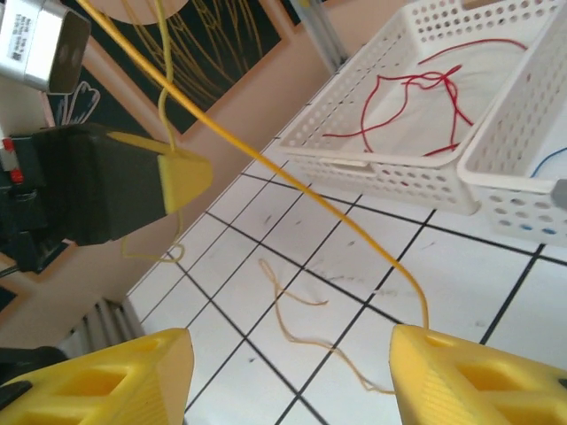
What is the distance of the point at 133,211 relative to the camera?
19.6cm

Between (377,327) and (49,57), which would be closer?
(49,57)

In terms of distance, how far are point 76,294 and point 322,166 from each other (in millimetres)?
510

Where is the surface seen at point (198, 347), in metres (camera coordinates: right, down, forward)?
(-0.102, 0.156, 0.415)

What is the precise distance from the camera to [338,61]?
2.701 ft

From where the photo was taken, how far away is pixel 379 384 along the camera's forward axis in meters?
0.270

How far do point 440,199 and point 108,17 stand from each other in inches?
23.16

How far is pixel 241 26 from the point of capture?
696 mm

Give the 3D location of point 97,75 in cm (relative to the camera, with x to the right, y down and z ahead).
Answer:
(-31.0, -23.5, 57.9)

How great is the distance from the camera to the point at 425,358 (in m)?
0.072

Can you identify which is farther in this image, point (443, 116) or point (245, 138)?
point (245, 138)

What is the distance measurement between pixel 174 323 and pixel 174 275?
3.97 inches

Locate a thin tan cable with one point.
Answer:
[314,304]

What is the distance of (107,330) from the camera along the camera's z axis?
0.562 m

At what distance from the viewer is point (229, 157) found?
724 mm

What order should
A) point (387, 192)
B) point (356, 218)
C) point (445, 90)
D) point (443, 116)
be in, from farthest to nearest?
1. point (445, 90)
2. point (443, 116)
3. point (356, 218)
4. point (387, 192)

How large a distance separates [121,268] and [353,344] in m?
0.511

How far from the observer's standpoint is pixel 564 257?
25.5 centimetres
